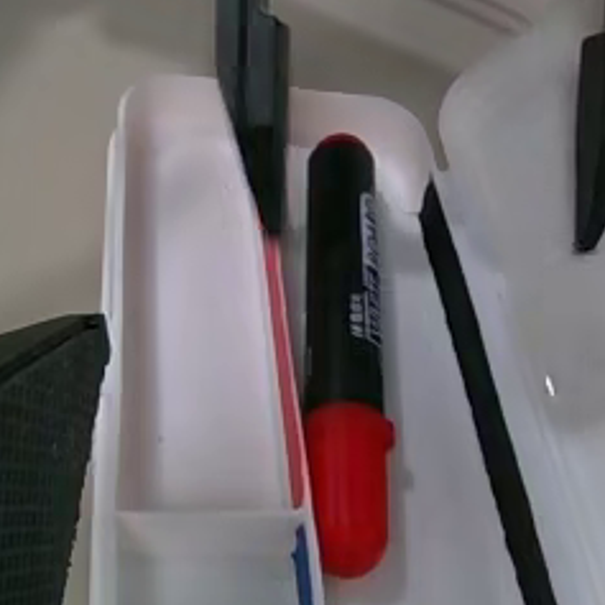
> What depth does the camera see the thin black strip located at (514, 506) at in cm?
22.1cm.
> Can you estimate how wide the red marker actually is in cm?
1.7cm.
